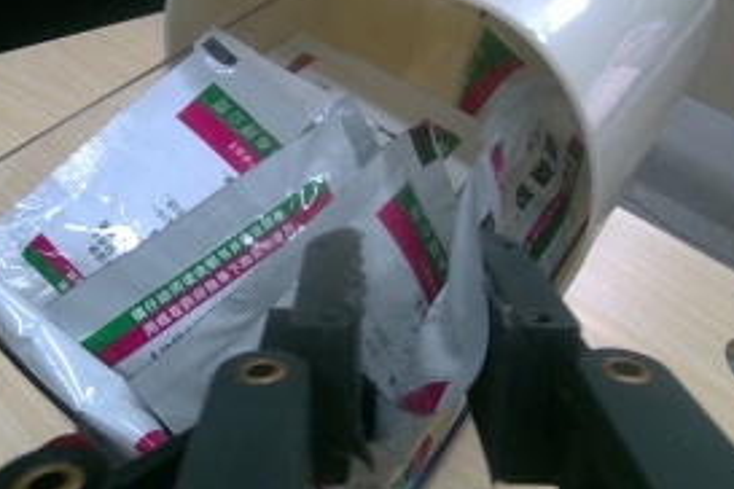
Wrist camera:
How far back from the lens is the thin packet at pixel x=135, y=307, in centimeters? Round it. 11 cm.
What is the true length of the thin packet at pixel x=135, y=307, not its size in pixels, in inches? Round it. 3 in.
